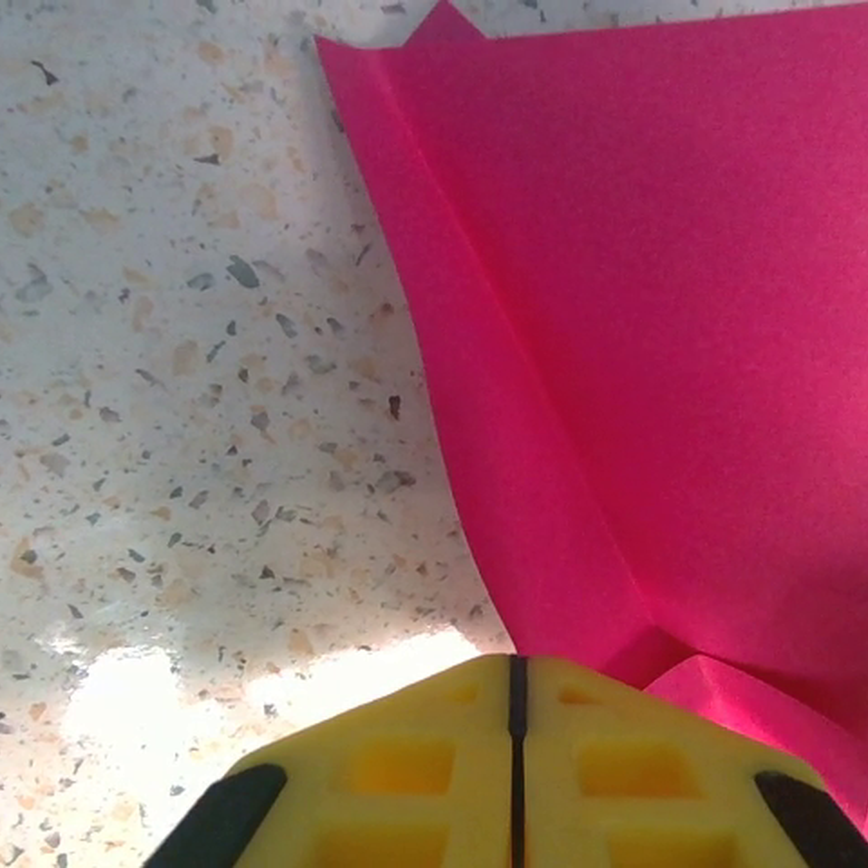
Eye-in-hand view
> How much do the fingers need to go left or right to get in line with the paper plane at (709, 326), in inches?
right 1.1 in
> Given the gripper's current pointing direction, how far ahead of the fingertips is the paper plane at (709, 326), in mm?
31 mm
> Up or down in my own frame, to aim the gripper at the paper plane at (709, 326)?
up
